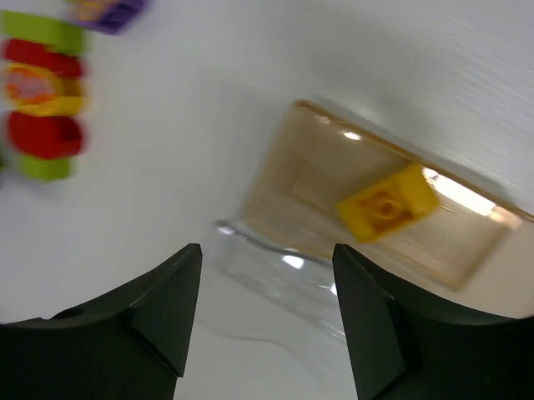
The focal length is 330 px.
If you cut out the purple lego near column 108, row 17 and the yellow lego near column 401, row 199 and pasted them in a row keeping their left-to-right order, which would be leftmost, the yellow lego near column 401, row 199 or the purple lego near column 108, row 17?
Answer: The purple lego.
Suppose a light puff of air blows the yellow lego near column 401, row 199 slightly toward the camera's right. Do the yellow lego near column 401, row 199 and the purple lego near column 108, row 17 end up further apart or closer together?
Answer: Further apart.
